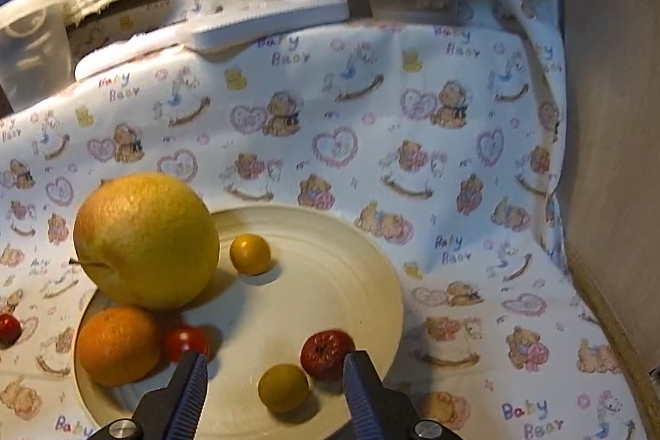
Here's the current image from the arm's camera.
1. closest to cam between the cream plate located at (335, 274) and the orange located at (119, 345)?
the orange
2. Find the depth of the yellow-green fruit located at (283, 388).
approximately 16.0 centimeters
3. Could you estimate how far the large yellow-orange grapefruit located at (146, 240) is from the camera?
approximately 17.8 centimeters
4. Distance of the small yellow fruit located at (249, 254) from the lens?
approximately 24.0 centimeters
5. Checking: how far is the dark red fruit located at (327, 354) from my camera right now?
approximately 16.9 centimeters
